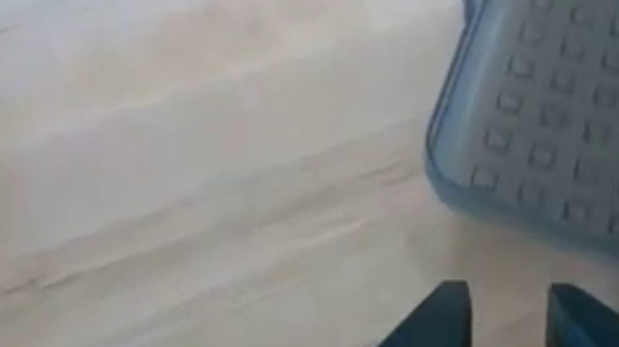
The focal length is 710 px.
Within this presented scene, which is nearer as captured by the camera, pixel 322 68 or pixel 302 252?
pixel 302 252

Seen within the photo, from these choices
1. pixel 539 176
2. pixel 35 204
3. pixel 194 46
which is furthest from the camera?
pixel 194 46

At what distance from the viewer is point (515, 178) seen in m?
0.251

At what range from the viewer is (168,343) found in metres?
0.246

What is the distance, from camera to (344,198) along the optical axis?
0.858 ft

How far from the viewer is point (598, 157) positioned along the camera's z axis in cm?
25.0

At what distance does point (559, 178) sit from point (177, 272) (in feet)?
0.461

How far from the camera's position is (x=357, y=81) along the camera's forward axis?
0.941 ft

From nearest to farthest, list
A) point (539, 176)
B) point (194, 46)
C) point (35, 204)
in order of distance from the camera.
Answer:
1. point (539, 176)
2. point (35, 204)
3. point (194, 46)

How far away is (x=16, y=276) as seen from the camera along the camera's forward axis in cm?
26.6

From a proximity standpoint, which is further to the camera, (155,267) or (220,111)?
(220,111)

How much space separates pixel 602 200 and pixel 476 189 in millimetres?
46

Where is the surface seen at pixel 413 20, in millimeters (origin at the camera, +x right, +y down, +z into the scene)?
(45, -65, 298)

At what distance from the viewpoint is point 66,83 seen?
0.306 m

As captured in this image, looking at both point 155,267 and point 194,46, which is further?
point 194,46

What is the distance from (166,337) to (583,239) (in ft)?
0.481

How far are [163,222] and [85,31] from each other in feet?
0.327

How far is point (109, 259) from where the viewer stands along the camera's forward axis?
0.264 metres

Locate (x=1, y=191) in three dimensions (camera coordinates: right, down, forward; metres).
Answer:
(-0.110, 0.007, 0.285)

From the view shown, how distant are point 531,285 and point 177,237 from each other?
0.127 m

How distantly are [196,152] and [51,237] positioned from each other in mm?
58

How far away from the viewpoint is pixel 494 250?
9.54 inches

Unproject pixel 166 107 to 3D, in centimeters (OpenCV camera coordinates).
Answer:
(-5.4, -2.6, 29.4)
